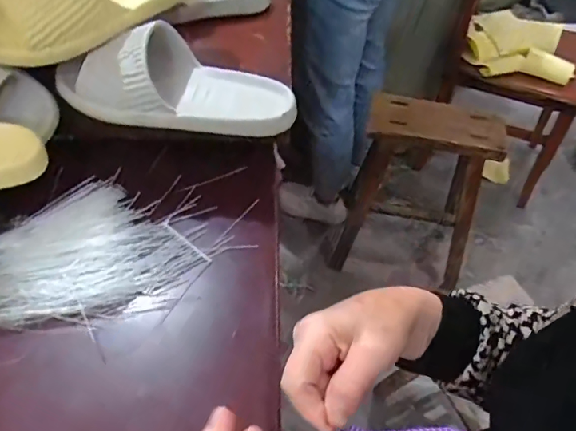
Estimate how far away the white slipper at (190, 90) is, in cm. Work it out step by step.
Opposite edges: (55, 71), (295, 96)
Physical size across the view: about 26.0 cm
Size in pixels = sqrt((295 - 55)^2 + (96 - 71)^2) = 241 px
Focal length: about 460 px
Distance from the camera = focal length * physical size / size in pixels = 460 * 26.0 / 241 = 49.6 cm
